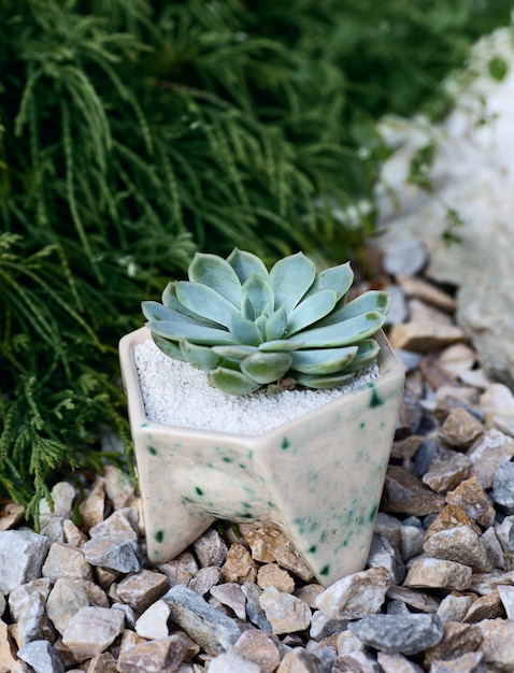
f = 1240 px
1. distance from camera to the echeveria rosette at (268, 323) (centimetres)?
Around 50.1 cm
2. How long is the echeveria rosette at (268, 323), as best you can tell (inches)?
Around 3.8 in
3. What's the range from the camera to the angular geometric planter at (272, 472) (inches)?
Around 18.5 in
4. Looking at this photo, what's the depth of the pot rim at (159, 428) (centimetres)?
Around 47.9 cm
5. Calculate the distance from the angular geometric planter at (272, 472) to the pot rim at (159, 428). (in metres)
Around 0.047 m
